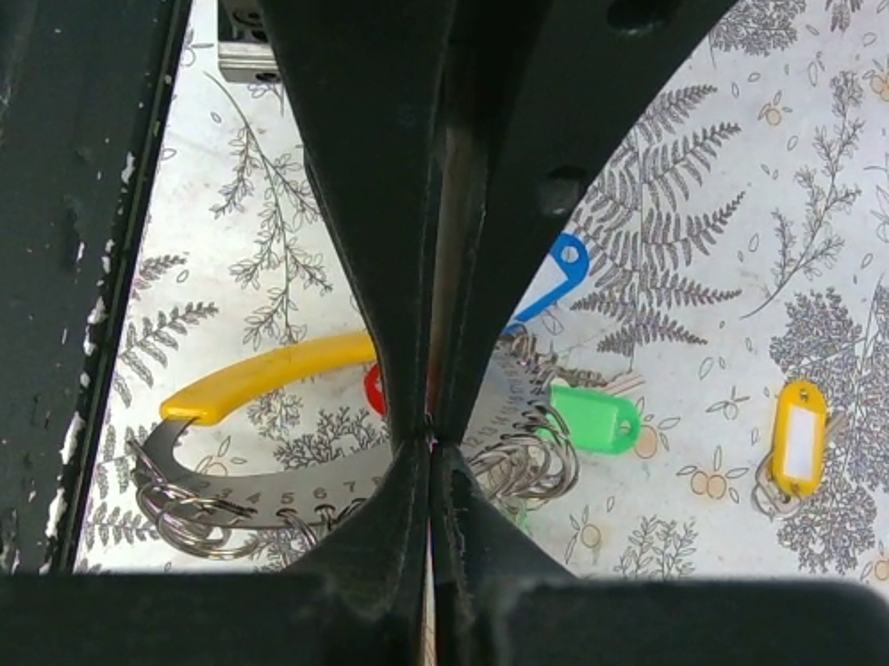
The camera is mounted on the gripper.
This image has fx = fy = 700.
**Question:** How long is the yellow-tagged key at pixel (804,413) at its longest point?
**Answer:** 48 mm

